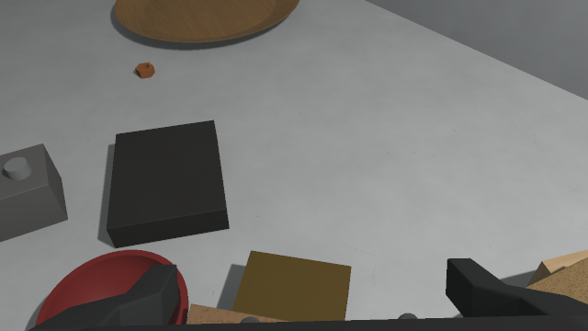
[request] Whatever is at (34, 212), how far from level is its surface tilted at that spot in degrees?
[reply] 90°
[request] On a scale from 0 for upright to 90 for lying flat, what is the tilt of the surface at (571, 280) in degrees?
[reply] 62°
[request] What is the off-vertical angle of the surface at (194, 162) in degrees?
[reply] 90°
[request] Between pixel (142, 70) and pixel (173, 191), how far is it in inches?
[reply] 9.1 inches
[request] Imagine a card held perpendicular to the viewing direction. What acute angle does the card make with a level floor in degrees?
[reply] 46°
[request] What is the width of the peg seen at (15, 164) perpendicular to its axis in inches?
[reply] 0.7 inches
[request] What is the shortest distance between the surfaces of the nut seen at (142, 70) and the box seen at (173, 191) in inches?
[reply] 5.3 inches
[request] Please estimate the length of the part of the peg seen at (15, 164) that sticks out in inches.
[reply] 0.4 inches
